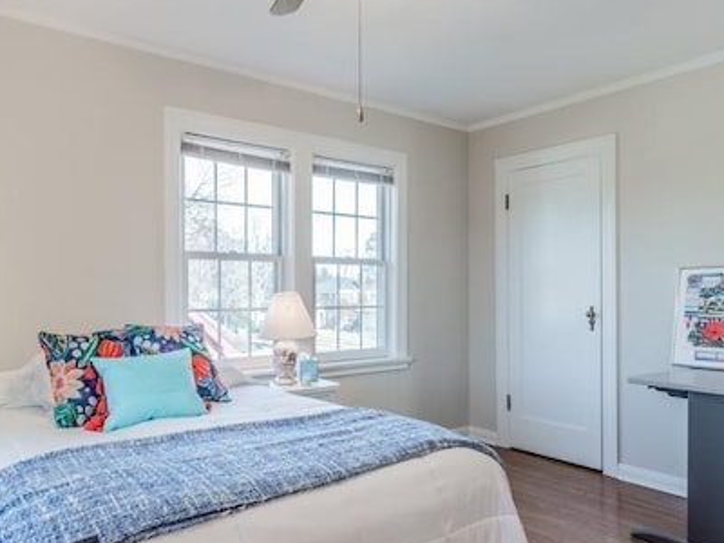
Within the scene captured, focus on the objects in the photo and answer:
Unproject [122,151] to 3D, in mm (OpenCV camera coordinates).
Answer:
(-1251, -618, 3045)

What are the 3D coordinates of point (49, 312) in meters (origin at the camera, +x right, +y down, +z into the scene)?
(-1.52, 0.20, 2.75)

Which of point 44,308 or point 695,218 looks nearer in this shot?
point 44,308

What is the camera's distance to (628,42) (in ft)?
10.9

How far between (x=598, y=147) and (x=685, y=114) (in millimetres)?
529

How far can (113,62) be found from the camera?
3.04 metres

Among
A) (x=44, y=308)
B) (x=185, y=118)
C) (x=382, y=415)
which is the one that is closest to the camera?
(x=382, y=415)

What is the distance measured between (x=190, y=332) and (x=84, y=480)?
1.39 metres

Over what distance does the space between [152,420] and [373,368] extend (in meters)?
2.15

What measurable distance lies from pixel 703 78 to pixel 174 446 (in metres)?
3.52

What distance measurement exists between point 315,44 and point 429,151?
5.17ft

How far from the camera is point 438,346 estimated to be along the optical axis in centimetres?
456

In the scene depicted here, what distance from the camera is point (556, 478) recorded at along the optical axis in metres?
3.81

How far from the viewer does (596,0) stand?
9.32 feet

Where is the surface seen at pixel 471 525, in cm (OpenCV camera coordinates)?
(32, 75, 170)

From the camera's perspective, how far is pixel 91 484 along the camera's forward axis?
1.36 m

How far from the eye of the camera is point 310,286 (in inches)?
150

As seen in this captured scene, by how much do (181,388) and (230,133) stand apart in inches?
68.2

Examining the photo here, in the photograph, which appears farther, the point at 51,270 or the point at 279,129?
the point at 279,129

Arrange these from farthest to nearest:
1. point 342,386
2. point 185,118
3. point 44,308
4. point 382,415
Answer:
point 342,386 > point 185,118 > point 44,308 > point 382,415

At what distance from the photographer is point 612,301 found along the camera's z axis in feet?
12.9

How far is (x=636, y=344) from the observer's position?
3799 millimetres

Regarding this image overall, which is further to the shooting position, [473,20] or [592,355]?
[592,355]
